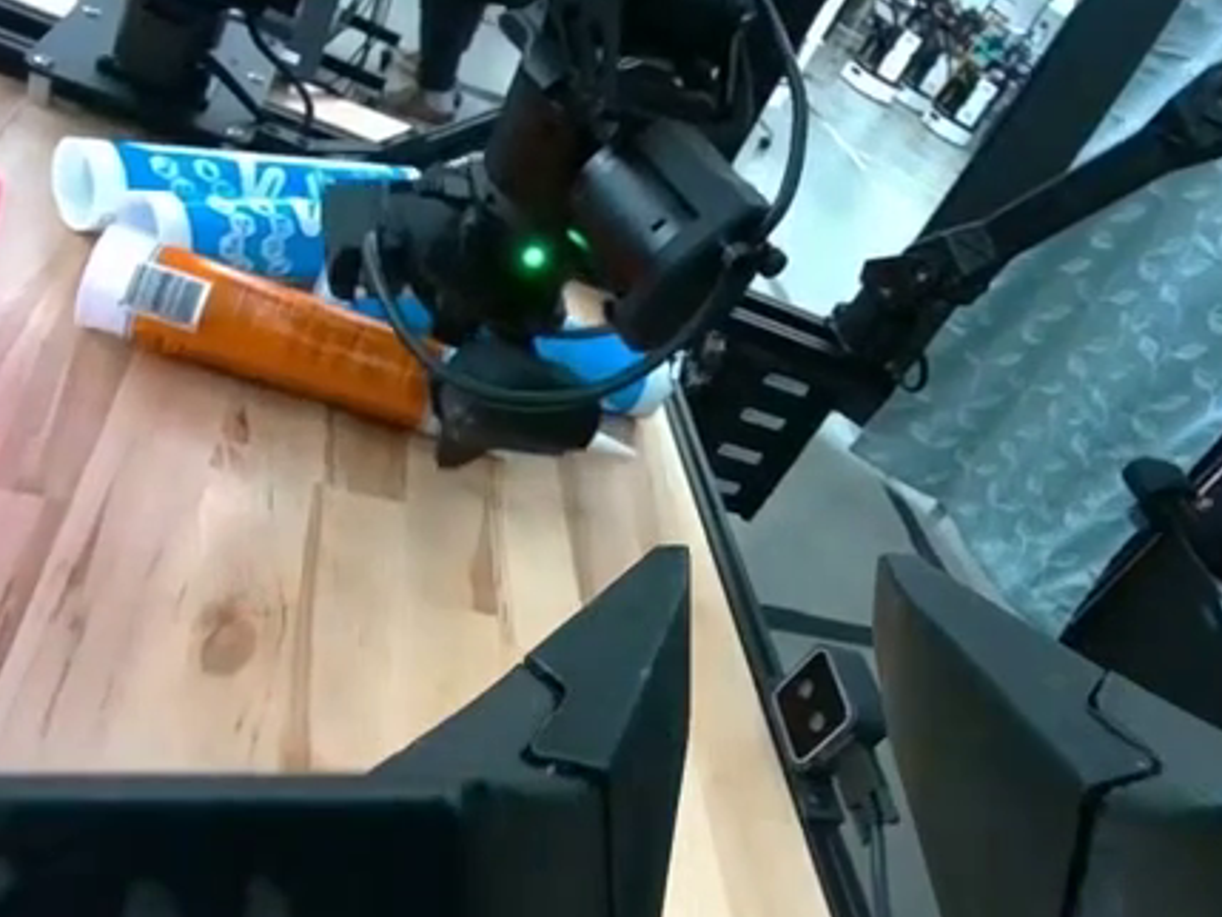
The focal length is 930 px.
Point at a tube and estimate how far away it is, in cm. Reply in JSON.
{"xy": [163, 300], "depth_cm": 42.9}
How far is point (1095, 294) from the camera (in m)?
2.36
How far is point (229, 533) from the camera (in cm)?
39.3
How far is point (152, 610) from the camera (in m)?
0.35
